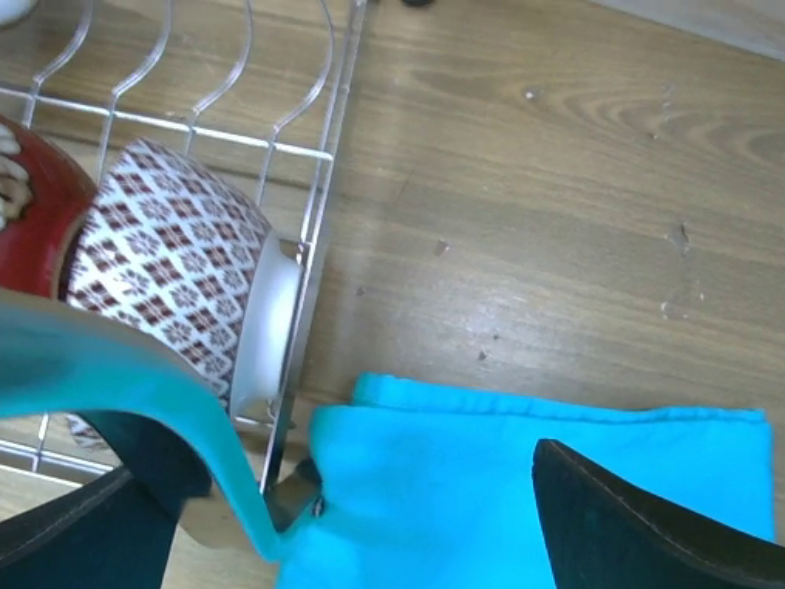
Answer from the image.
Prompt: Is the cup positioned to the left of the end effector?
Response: yes

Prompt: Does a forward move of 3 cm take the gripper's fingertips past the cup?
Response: no

